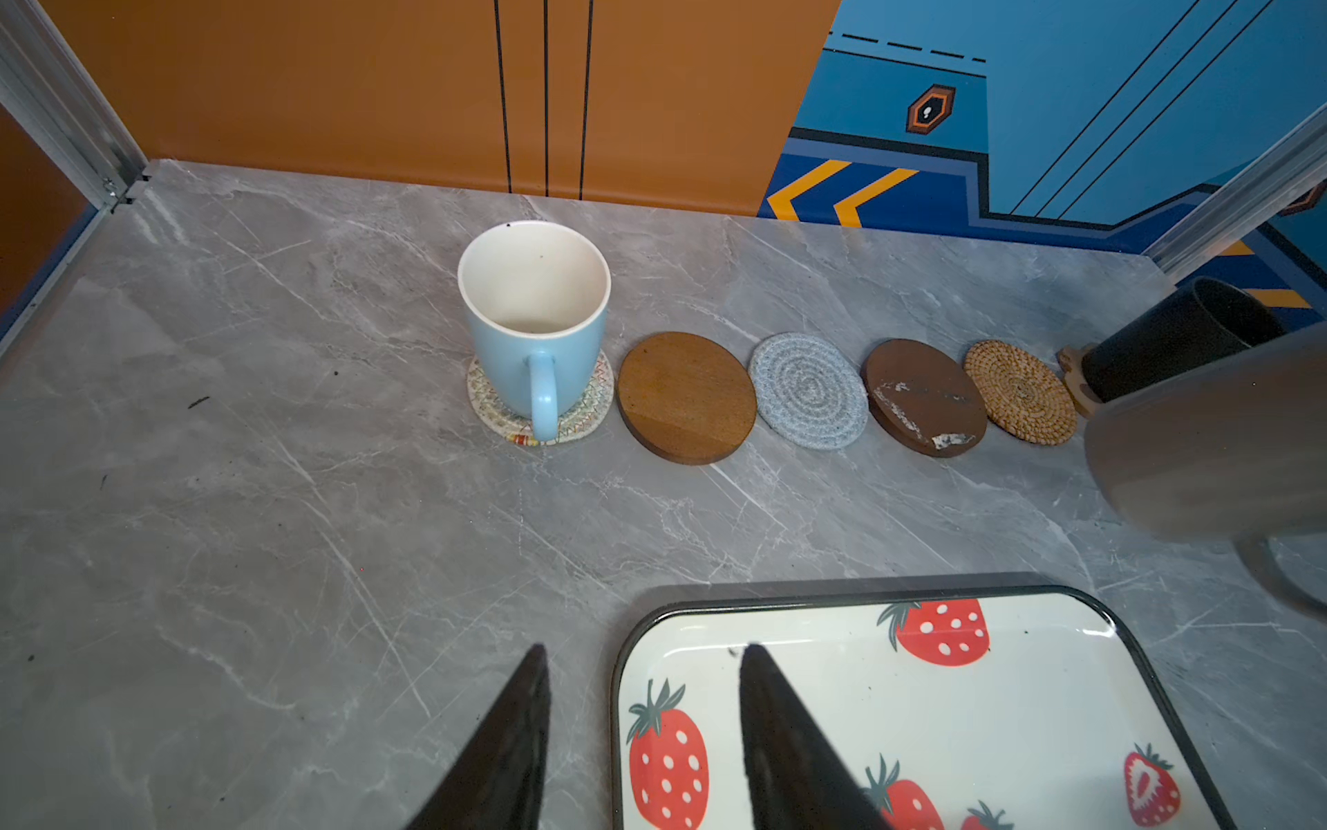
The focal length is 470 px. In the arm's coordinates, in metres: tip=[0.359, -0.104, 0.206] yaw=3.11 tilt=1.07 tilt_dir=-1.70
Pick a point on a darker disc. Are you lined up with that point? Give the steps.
Darker disc: pixel (923, 395)
Spot straight below the gripper: (577, 721)
Gap right in the image ≈ 0.277 m
Gap up in the image ≈ 0.219 m
Image right, in the arm's axes = (cos(yaw), sin(yaw)) = (cos(3.11), sin(3.11)) = (-1.000, 0.032)
Image up, in the arm's axes = (-sin(yaw), cos(yaw)) = (-0.032, -1.000)
Move = gap right × image right + gap up × image up = 0.277 × (-1.000, 0.032) + 0.219 × (-0.032, -1.000) = (-0.284, -0.210) m
Goal = tip + move = (0.359, -0.104) + (-0.284, -0.210) = (0.075, -0.314) m
Length of the move = √((-0.284)² + (-0.210)²) = 0.353 m
Lined up (within 0.02 m)? 0.353 ≥ 0.02, so no
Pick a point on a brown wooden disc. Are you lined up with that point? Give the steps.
Brown wooden disc: pixel (686, 395)
Spot straight below the gripper: (577, 721)
Gap right in the image ≈ 0.067 m
Gap up in the image ≈ 0.196 m
Image right, in the arm's axes = (cos(yaw), sin(yaw)) = (cos(3.11), sin(3.11)) = (-1.000, 0.032)
Image up, in the arm's axes = (-sin(yaw), cos(yaw)) = (-0.032, -1.000)
Move = gap right × image right + gap up × image up = 0.067 × (-1.000, 0.032) + 0.196 × (-0.032, -1.000) = (-0.073, -0.194) m
Goal = tip + move = (0.359, -0.104) + (-0.073, -0.194) = (0.286, -0.298) m
Length of the move = √((-0.073)² + (-0.194)²) = 0.207 m
Lined up (within 0.02 m)? 0.207 ≥ 0.02, so no
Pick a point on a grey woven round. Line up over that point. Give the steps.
Grey woven round: pixel (807, 388)
Spot straight below the gripper: (577, 721)
Gap right in the image ≈ 0.172 m
Gap up in the image ≈ 0.218 m
Image right, in the arm's axes = (cos(yaw), sin(yaw)) = (cos(3.11), sin(3.11)) = (-1.000, 0.032)
Image up, in the arm's axes = (-sin(yaw), cos(yaw)) = (-0.032, -1.000)
Move = gap right × image right + gap up × image up = 0.172 × (-1.000, 0.032) + 0.218 × (-0.032, -1.000) = (-0.179, -0.212) m
Goal = tip + move = (0.359, -0.104) + (-0.179, -0.212) = (0.180, -0.316) m
Length of the move = √((-0.179)² + (-0.212)²) = 0.277 m
Lined up before the move (within 0.02 m)? 0.277 ≥ 0.02, so no
